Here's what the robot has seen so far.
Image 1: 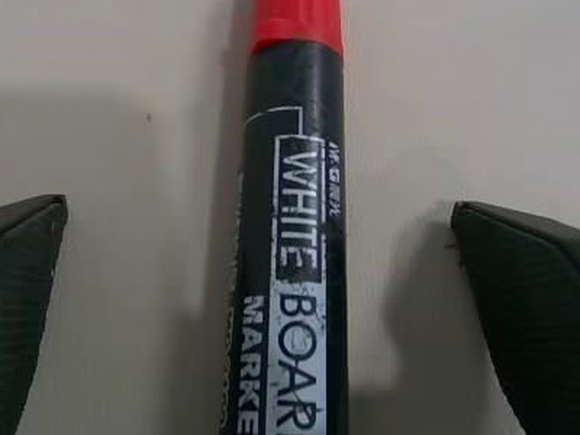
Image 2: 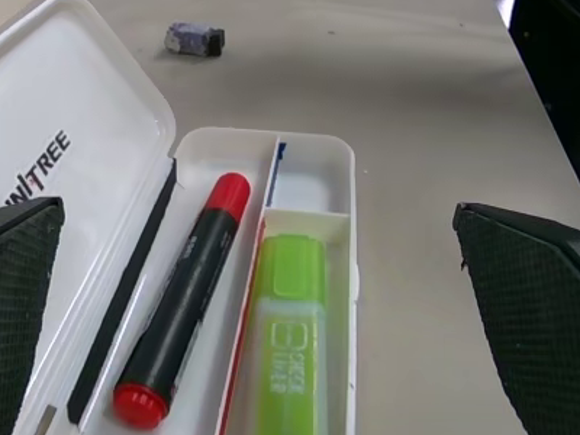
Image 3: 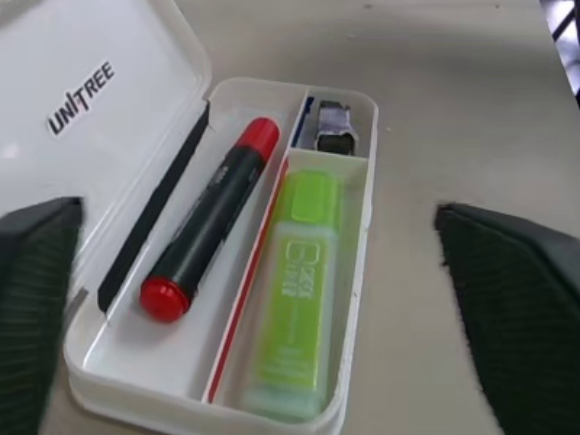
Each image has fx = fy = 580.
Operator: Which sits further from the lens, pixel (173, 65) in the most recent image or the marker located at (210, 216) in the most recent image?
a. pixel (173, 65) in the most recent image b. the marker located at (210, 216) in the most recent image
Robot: a. pixel (173, 65) in the most recent image
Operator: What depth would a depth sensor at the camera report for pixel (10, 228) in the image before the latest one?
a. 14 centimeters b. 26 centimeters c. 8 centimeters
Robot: c. 8 centimeters
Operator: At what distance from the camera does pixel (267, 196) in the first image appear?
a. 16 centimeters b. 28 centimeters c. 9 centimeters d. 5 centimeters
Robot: c. 9 centimeters
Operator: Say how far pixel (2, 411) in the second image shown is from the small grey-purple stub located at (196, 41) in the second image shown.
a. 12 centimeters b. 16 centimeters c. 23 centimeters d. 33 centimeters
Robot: d. 33 centimeters
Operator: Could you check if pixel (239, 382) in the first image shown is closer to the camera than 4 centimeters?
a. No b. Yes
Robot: a. No
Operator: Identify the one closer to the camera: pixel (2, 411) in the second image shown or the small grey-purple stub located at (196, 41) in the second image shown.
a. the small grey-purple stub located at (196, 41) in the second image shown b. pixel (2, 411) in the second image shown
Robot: b. pixel (2, 411) in the second image shown
